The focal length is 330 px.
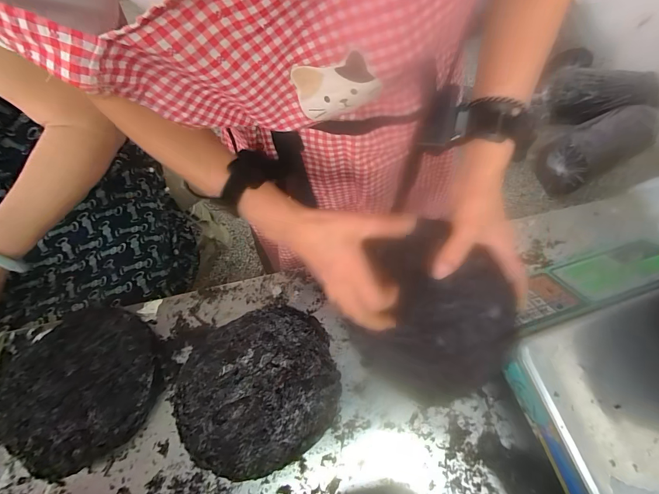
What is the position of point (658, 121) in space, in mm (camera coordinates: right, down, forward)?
(1302, -500, 1236)

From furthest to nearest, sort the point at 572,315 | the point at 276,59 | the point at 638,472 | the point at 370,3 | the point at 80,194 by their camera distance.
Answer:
the point at 80,194 → the point at 572,315 → the point at 638,472 → the point at 276,59 → the point at 370,3

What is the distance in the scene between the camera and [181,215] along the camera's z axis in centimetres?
86.5

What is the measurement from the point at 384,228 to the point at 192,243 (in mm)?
665

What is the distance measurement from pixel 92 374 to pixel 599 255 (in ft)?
2.59

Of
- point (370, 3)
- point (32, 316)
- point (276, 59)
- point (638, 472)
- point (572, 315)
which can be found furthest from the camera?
point (32, 316)

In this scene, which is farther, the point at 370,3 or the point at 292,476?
the point at 292,476

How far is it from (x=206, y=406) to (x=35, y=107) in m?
0.44

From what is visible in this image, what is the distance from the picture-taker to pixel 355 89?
24.6 cm

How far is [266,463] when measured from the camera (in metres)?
0.42

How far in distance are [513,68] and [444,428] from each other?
44.6 cm

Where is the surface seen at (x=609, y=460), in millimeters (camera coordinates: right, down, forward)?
(296, 224, 343)

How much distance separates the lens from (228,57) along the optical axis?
20.4cm

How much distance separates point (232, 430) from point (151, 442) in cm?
11.9

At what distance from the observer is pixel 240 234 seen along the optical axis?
1.30m

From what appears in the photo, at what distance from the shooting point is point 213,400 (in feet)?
1.49

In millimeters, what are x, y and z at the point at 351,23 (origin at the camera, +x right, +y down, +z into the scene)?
(15, -145, 209)

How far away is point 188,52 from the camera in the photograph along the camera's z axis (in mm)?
193

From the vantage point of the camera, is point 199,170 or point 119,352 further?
point 119,352

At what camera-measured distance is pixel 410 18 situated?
0.20 metres

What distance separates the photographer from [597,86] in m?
1.37

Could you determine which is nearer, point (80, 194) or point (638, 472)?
point (638, 472)

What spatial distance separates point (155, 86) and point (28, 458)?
507mm
